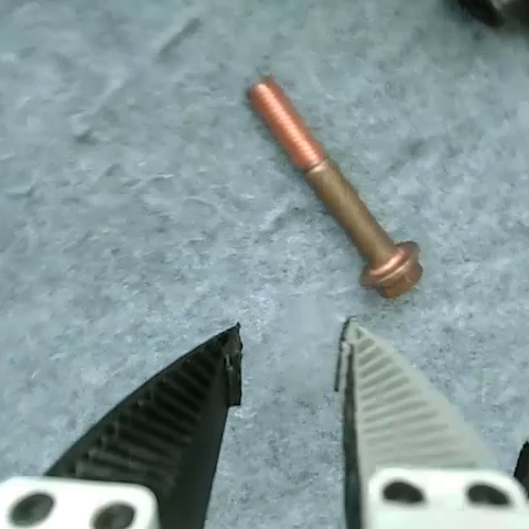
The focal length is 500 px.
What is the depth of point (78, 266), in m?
0.166
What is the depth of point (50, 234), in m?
0.162
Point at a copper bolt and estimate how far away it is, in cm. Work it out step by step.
Position in the image: (393, 269)
Opposite edges: (250, 104), (410, 288)
Apparent size = sqrt((410 - 250)^2 + (288 - 104)^2) = 244 px
Physical size ≈ 7.3 cm
Depth = focal length * physical size / apparent size = 500 * 7.3 / 244 = 15.0 cm
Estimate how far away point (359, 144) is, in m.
0.145
